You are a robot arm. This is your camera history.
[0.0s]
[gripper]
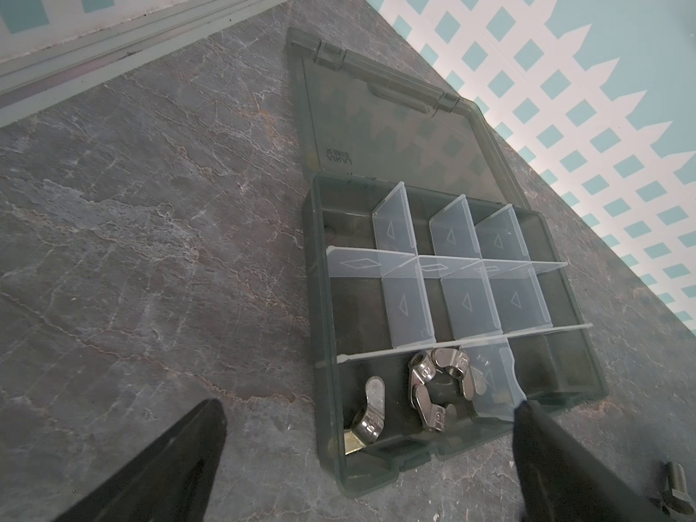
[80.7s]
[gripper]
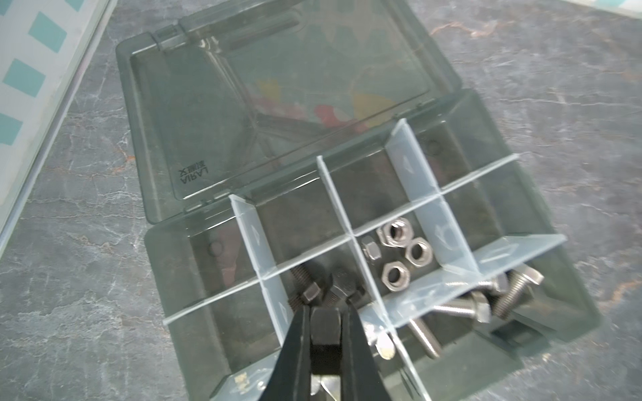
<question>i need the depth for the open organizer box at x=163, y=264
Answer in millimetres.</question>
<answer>177</answer>
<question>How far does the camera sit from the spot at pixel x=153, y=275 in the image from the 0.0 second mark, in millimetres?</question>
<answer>199</answer>
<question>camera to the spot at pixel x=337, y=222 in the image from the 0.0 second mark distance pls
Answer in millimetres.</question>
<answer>271</answer>
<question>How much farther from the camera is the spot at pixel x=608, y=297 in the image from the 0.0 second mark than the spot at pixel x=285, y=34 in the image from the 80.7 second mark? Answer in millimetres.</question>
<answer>191</answer>
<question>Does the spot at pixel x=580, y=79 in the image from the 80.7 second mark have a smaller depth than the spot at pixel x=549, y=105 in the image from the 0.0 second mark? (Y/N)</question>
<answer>Y.</answer>
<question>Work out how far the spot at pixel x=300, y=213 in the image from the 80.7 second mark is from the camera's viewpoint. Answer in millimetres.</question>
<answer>221</answer>
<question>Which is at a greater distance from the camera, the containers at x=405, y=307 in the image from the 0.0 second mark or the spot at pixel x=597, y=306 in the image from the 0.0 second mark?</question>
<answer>spot at pixel x=597, y=306 in the image from the 0.0 second mark</answer>
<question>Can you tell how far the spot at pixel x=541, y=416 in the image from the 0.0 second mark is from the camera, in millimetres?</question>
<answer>81</answer>
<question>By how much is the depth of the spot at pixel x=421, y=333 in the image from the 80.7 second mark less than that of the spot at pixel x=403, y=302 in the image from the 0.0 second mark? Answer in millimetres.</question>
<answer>49</answer>
